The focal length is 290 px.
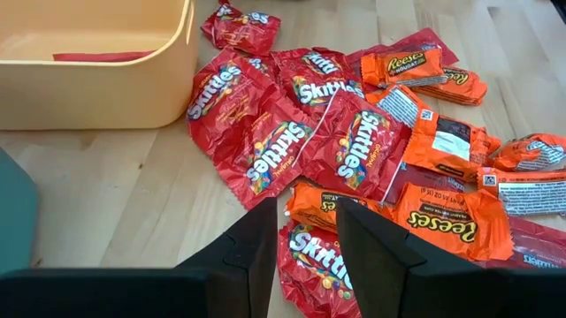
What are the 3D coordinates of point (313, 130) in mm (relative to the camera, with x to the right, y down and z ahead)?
(21, -25, 221)

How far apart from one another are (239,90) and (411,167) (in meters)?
0.150

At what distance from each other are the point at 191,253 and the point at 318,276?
8.4 centimetres

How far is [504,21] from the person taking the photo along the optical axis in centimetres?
34.5

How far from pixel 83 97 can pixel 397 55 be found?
25.7 cm

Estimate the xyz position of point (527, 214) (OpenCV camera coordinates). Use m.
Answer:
(0.180, 0.039, 0.211)

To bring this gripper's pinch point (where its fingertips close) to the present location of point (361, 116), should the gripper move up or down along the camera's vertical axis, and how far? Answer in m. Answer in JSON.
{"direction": "up", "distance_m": 0.055}

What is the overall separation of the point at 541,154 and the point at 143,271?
0.905 ft

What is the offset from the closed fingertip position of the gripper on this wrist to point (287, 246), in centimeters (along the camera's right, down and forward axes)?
(-0.9, 3.6, 7.6)

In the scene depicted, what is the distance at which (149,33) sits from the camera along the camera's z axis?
0.284 m

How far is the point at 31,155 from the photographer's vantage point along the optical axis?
0.714 feet

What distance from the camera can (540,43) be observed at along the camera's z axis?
0.326m

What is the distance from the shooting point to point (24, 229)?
0.566 ft

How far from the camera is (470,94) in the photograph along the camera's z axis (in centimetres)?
26.3

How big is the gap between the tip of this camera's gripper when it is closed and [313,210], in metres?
0.076

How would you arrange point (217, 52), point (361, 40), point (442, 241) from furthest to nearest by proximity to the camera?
1. point (361, 40)
2. point (217, 52)
3. point (442, 241)

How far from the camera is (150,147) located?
0.227 meters

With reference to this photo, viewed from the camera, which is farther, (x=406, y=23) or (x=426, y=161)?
(x=406, y=23)

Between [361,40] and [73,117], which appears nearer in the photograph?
[73,117]

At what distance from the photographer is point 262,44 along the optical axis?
276 millimetres

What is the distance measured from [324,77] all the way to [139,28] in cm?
19.2

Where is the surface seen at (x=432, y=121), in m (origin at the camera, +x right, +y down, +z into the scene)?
(0.111, -0.031, 0.217)

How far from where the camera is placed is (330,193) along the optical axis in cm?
19.1

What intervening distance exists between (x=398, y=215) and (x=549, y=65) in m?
0.275

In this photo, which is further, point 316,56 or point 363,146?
point 316,56

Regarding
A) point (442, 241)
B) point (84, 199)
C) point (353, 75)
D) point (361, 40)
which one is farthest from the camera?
point (361, 40)

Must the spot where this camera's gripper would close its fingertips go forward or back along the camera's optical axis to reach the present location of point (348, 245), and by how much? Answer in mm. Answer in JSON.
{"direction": "back", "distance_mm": 18}
